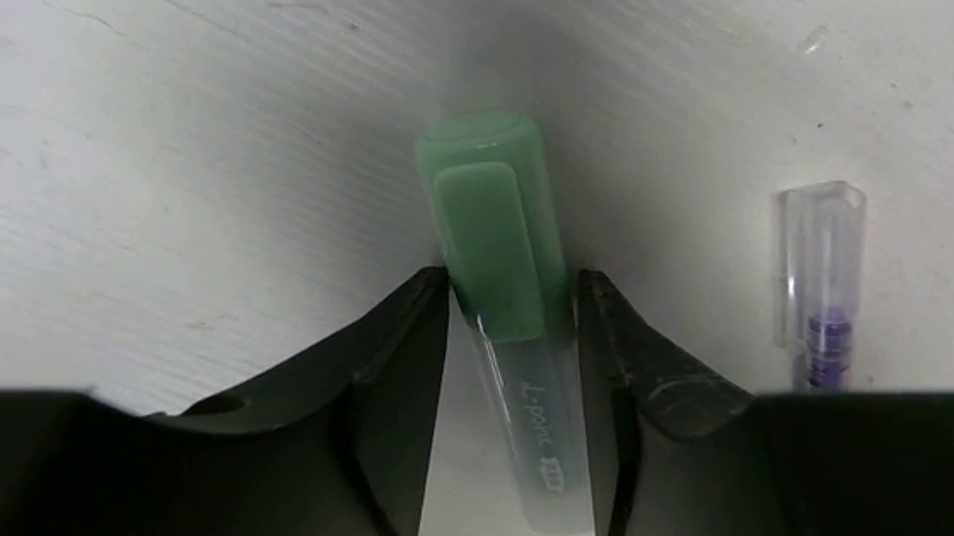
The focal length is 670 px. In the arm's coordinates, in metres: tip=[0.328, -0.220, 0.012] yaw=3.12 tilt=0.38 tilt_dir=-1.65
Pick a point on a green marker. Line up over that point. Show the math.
Green marker: at (483, 168)
Where the gripper would land: (509, 284)
Offset right in the picture ≈ -0.004 m
Offset up in the picture ≈ 0.033 m
Picture right, in the arm's axes = (cos(yaw), sin(yaw)) = (cos(3.12), sin(3.12)) = (-1.000, 0.022)
Picture up, in the arm's axes = (-sin(yaw), cos(yaw)) = (-0.022, -1.000)
Move = offset right * picture right + offset up * picture up = -0.004 * (-1.000, 0.022) + 0.033 * (-0.022, -1.000) = (0.003, -0.033) m
Goal = tip + move = (0.328, -0.220) + (0.003, -0.033) = (0.331, -0.253) m
Length of the move = sqrt(0.003^2 + (-0.033)^2) = 0.033 m
Already lined up (within 0.02 m)? 0.033 >= 0.02, so no
